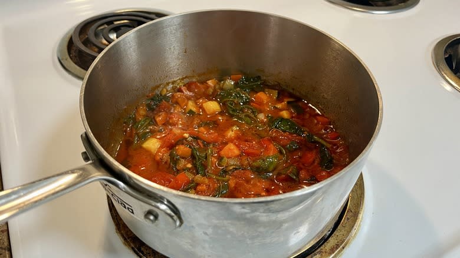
The picture puts pixel <183, 155> at a depth of 45.9 cm.
The picture puts the pot rim at <226, 199> at a depth of 31.8 cm.
The picture puts the burner drip pan at <98, 36> at a depth of 55.1 cm.
The picture puts pixel <339, 153> at a depth of 47.5 cm.
The picture puts pixel <95, 21> at a depth of 57.0 cm.
The picture puts pixel <66, 154> at a depth of 45.1 cm.
The segment joining pixel <95, 21> and the burner drip pan at <98, 36> has a length of 2.9 cm.
